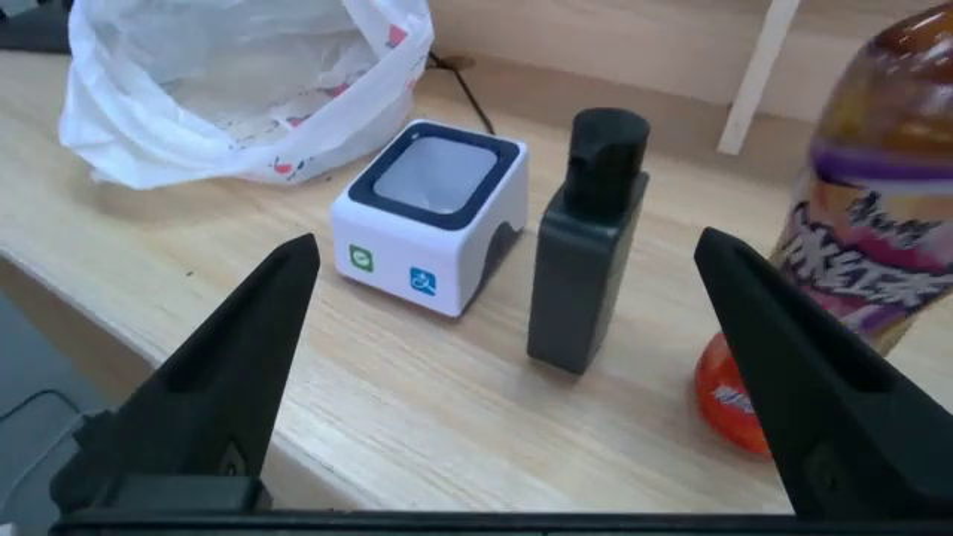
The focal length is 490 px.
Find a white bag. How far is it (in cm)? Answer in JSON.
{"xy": [249, 90], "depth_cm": 58.3}
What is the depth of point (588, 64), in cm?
58.3
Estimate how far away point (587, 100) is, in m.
0.55
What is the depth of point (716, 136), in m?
0.48
